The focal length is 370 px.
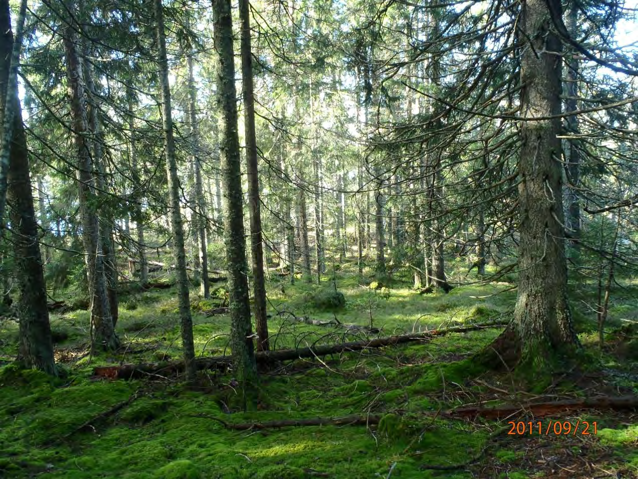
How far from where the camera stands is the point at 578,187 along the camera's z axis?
14.6 ft

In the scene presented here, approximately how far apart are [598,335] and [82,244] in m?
12.6

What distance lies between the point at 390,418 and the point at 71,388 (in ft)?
17.5

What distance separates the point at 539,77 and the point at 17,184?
8542mm

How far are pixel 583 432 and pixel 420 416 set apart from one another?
167 cm

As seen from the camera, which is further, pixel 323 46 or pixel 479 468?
pixel 323 46

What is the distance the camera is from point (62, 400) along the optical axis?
5.76 meters

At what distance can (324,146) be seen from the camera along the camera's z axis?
19.6 m

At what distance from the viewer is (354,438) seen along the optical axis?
4234 millimetres

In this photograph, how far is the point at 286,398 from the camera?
5.93 m

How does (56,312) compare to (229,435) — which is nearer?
(229,435)

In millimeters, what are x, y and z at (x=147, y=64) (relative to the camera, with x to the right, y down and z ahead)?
(-5689, -5831, 12203)

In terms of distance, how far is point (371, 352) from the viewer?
25.9ft

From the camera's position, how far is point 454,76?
29.4 ft

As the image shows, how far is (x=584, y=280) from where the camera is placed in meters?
9.77

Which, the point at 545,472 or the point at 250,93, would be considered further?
the point at 250,93

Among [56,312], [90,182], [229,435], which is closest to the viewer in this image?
[229,435]

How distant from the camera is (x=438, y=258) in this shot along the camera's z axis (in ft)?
47.1

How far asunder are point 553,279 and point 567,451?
7.46 feet

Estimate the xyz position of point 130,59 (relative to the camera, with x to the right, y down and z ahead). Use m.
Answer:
(-5.19, -4.97, 10.12)

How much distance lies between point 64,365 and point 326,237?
2381 centimetres

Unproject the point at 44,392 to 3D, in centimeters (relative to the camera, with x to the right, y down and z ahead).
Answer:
(-452, 252, 605)

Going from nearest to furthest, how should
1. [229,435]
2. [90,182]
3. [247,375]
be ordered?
[229,435], [247,375], [90,182]
